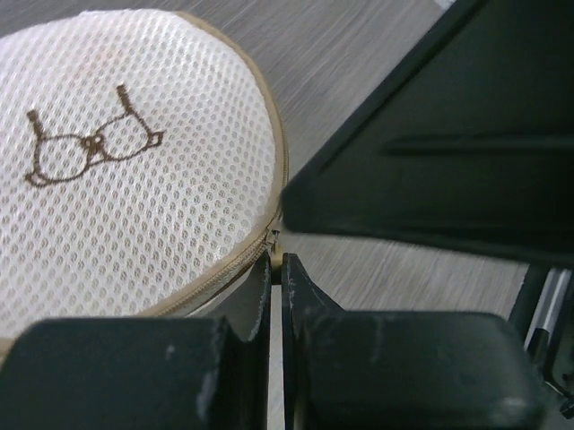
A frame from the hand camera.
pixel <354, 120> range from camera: 83 mm
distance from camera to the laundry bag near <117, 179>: 136 mm
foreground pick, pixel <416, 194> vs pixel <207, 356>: Pixel <207, 356>
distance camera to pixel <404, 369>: 31 mm
